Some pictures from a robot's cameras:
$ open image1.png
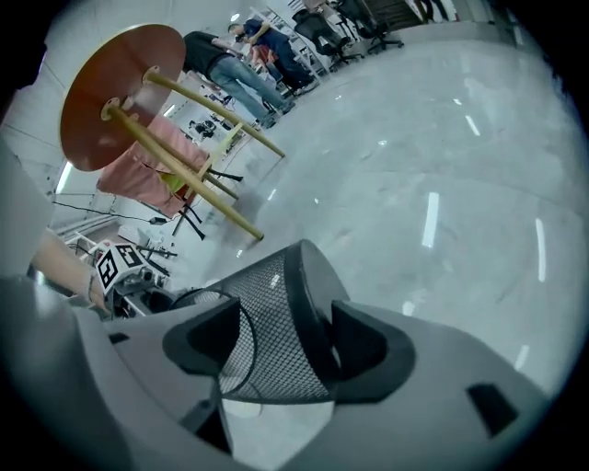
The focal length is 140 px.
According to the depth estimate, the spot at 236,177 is 40.0 inches from the camera.
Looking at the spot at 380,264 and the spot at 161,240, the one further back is the spot at 161,240.
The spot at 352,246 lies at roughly 10.4 inches from the camera.
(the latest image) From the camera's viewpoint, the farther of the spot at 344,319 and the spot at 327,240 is the spot at 327,240.
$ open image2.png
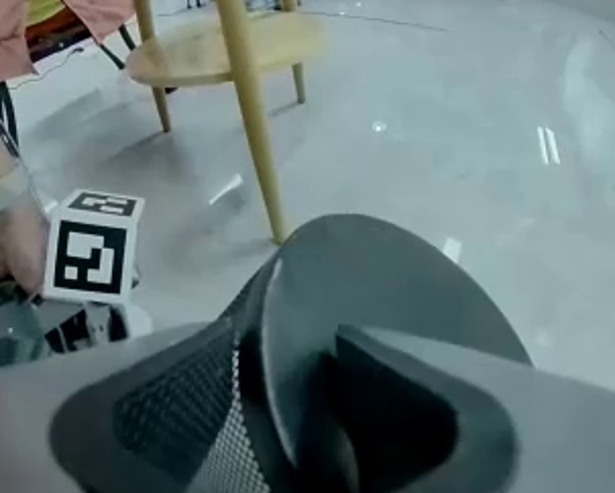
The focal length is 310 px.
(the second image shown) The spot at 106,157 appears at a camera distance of 27.2 inches.
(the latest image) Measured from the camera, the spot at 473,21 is 51.8 inches away.
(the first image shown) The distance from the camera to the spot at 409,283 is 6.7 inches.
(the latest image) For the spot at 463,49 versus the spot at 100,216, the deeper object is the spot at 463,49.
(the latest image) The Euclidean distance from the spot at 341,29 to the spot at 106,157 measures 46.4 inches.
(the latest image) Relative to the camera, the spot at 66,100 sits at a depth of 36.0 inches.
